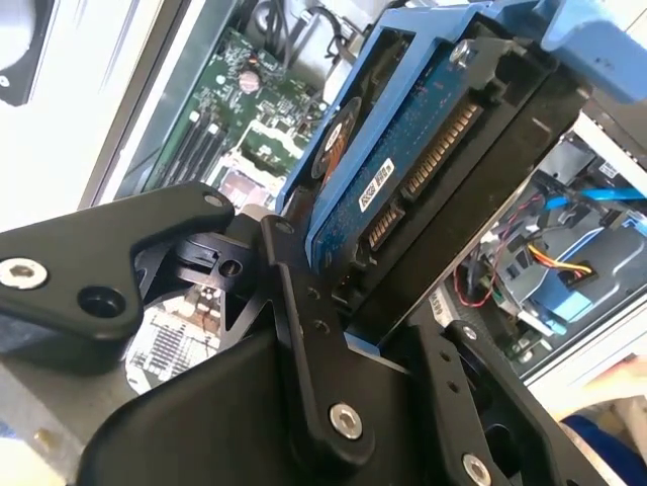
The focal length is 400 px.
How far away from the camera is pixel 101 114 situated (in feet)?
0.85

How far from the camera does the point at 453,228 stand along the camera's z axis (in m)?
0.09

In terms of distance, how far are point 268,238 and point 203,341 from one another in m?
0.52

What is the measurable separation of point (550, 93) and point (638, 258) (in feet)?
1.19

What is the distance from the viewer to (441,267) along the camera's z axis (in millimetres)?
98

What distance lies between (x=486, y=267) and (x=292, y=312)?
37.6cm

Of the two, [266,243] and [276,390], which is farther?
[266,243]

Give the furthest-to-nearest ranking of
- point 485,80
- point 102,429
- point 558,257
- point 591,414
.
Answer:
point 591,414 → point 558,257 → point 485,80 → point 102,429

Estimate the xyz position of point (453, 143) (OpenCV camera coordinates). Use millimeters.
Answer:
(29, -21, 88)

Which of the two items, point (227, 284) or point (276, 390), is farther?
point (227, 284)

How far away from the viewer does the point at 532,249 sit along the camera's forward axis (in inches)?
12.46

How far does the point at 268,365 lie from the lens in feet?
0.26

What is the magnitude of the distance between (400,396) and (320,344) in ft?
0.08

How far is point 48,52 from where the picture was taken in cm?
40.0

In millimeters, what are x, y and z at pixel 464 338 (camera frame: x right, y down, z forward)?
(41, 28, 114)

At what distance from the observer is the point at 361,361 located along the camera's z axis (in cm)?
9.0

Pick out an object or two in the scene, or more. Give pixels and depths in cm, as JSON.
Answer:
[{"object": "disk", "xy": [425, 172], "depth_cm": 9.3}]

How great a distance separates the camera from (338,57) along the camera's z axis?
0.30 meters
